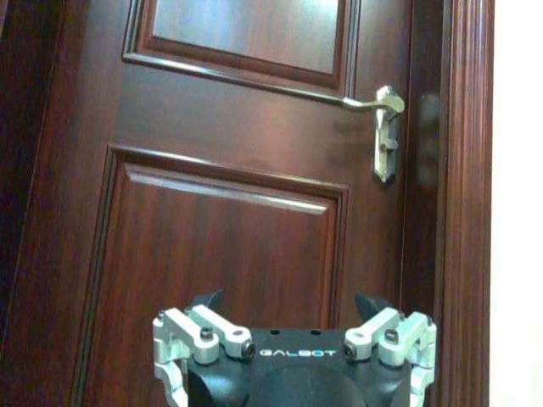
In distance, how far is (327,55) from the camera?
0.543m

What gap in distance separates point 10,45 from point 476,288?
0.745m

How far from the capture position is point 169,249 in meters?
0.484

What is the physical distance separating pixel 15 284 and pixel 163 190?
0.856 feet

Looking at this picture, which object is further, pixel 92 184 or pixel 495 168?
pixel 92 184

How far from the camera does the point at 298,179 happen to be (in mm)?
515

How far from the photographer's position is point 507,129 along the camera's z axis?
17.85 inches

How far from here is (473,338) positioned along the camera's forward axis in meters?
0.397

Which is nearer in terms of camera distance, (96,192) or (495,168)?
(495,168)

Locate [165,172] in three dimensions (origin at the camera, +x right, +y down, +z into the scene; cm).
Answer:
(-19.9, -4.6, 49.4)

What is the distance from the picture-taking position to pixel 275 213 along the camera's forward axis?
507mm

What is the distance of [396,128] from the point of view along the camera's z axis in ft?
1.736

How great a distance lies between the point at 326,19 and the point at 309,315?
435 millimetres

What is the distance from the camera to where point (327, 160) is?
1.717ft

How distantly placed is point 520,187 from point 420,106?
185mm

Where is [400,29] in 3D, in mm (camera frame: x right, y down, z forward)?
(257, -274, 562)
